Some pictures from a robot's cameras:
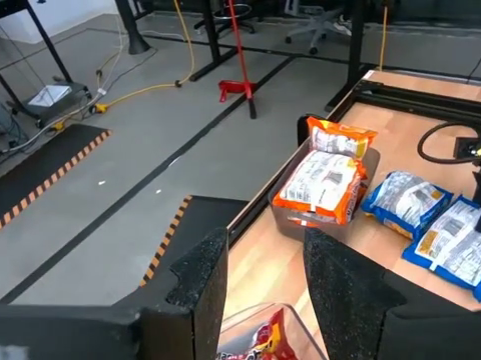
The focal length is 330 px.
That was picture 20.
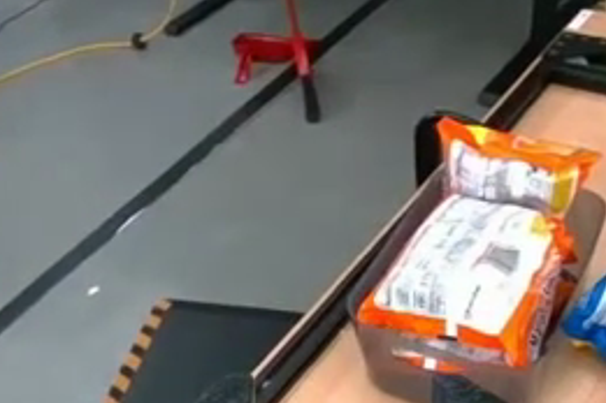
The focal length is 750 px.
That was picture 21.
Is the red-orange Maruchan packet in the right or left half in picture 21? right
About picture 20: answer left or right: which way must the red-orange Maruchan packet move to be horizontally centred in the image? left
